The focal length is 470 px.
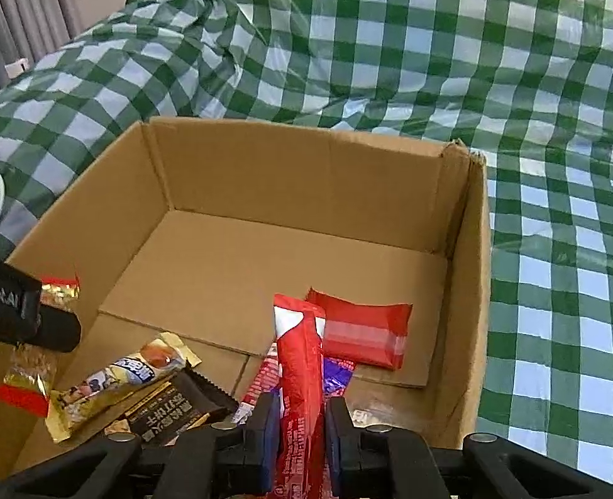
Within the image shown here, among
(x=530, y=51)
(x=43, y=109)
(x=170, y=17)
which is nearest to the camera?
(x=43, y=109)

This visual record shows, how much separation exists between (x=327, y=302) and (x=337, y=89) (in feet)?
1.186

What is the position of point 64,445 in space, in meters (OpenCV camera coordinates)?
(-0.161, 0.126, 0.262)

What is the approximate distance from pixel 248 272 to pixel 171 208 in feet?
0.386

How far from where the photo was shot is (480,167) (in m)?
0.304

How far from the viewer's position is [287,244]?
403mm

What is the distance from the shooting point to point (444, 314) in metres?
0.324

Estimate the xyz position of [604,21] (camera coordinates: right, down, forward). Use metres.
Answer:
(0.353, -0.282, 0.432)

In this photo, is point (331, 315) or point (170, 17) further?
point (170, 17)

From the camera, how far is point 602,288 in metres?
0.370

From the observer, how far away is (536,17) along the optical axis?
465mm

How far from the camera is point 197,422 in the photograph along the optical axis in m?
0.268

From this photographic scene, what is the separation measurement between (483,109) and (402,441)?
0.531 meters

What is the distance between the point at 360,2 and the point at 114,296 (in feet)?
1.470

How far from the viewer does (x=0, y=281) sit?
126 mm

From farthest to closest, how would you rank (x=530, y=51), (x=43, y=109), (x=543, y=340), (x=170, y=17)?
1. (x=170, y=17)
2. (x=530, y=51)
3. (x=43, y=109)
4. (x=543, y=340)

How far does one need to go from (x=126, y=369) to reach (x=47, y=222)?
0.383ft

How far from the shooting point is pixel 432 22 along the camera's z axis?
1.710 feet

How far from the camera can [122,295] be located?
1.206ft

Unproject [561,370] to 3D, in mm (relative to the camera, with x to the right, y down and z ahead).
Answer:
(200, 90, 319)

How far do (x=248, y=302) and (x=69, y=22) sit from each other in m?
0.887

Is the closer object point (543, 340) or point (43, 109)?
point (543, 340)

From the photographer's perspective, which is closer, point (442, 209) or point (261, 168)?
point (442, 209)
